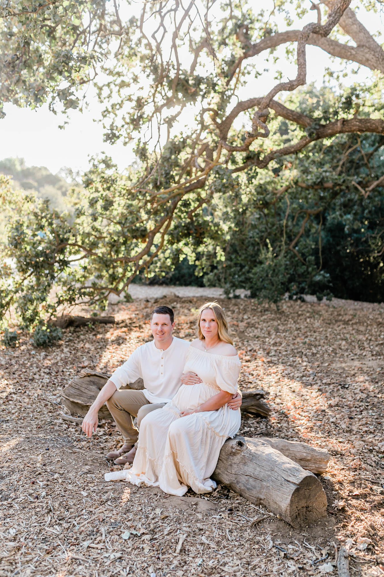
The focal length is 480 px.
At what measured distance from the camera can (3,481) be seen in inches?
137

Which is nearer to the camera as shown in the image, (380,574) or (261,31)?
(380,574)

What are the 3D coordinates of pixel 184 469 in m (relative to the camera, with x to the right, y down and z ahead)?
(-0.05, 1.27, 3.41)

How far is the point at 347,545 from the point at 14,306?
636cm

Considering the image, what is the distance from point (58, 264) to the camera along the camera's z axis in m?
7.71

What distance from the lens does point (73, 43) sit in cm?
557

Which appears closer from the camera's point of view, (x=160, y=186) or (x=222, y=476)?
(x=222, y=476)

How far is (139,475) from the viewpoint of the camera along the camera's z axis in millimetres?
3602

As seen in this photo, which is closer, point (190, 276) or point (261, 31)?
point (261, 31)

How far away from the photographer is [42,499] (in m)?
3.25

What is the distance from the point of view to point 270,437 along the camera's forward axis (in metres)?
4.28

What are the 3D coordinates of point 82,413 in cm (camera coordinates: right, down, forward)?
(-109, 125, 483)

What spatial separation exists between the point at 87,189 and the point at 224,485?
19.0 feet

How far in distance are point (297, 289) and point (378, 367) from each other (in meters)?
5.17

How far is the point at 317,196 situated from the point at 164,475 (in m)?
7.06

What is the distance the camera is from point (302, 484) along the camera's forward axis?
3004 mm

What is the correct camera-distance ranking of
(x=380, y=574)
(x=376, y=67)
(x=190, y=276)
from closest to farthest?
(x=380, y=574), (x=376, y=67), (x=190, y=276)

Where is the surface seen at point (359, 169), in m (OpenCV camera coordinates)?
(3.44, -2.45, 9.97)

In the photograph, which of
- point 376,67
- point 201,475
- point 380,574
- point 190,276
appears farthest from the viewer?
point 190,276

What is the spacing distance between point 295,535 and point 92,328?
20.1ft

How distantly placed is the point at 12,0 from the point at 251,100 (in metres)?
3.38

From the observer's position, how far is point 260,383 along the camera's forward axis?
19.5ft

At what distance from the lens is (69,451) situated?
161 inches
